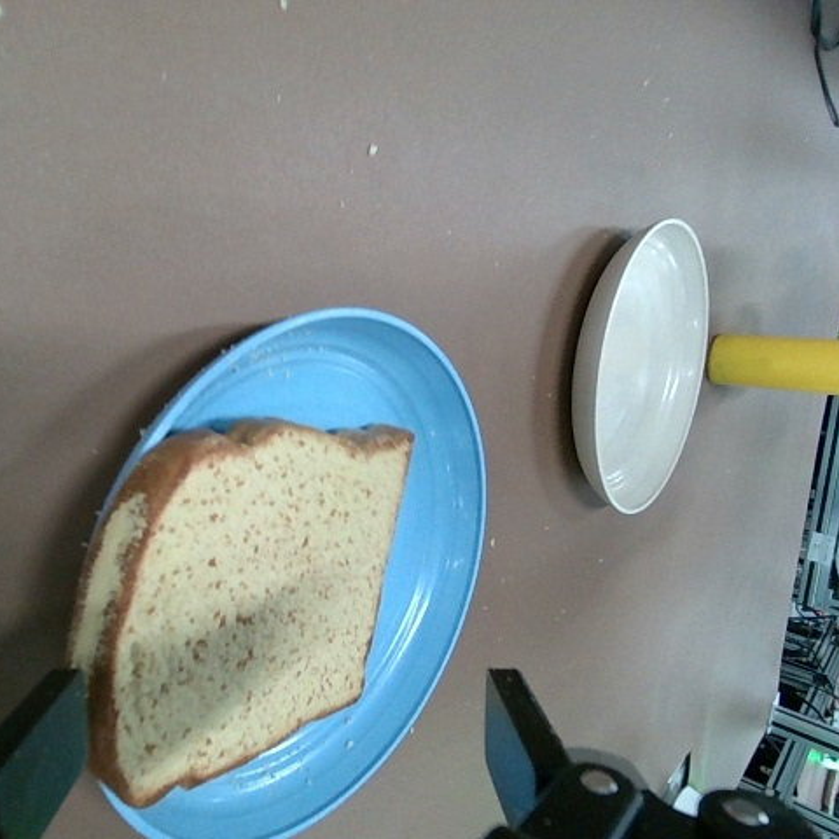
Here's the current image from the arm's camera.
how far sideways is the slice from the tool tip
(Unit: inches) 0.7 inches to the left
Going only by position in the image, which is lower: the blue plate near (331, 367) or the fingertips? the fingertips
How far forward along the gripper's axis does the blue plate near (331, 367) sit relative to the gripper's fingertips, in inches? 3.8 inches
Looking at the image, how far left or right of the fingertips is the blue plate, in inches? 0.4 inches to the right
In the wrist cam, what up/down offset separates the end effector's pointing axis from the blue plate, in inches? 3.0 inches up
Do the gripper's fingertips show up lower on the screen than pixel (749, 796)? no
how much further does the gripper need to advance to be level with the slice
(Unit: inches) 1.2 inches
